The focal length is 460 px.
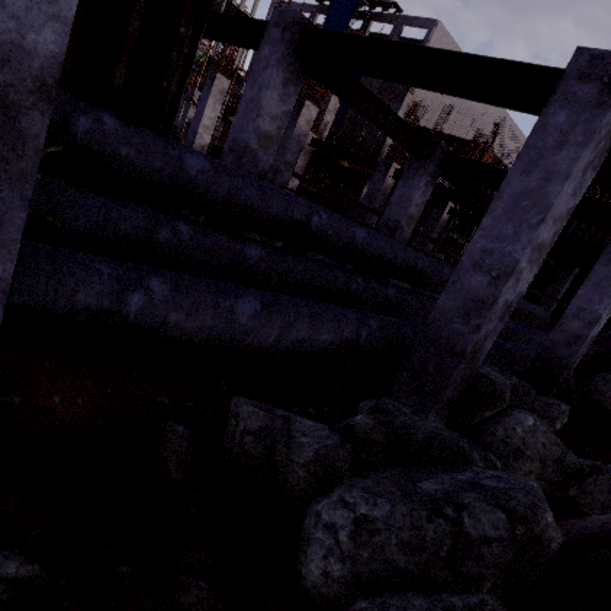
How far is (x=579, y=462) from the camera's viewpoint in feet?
16.9

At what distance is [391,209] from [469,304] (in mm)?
7258

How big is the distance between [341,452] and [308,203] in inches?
187

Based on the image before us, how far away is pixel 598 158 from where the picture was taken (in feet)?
16.1

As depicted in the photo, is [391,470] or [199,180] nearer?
[391,470]

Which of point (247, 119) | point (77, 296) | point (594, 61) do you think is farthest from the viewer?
point (247, 119)

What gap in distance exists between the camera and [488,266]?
5.04m

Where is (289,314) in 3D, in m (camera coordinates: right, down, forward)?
(-0.17, 0.12, 5.09)

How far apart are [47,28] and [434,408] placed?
4.80m

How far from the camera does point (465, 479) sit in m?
2.42

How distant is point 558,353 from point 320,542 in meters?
8.39

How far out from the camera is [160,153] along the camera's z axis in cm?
507

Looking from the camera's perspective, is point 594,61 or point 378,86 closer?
point 594,61

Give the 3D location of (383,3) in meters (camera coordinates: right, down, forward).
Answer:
(7.22, -27.09, 45.45)

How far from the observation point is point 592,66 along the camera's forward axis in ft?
15.3

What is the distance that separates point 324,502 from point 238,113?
7451 millimetres

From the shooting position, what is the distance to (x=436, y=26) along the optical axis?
4272 cm

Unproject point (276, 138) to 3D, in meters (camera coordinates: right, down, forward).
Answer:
(-0.48, -2.81, 8.36)

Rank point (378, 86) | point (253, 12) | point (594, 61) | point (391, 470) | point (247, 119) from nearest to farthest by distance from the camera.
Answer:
point (391, 470), point (594, 61), point (247, 119), point (378, 86), point (253, 12)

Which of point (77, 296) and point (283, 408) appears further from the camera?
point (283, 408)

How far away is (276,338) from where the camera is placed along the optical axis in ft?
16.4

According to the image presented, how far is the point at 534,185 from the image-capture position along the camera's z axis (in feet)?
15.9

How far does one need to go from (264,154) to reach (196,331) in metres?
4.97
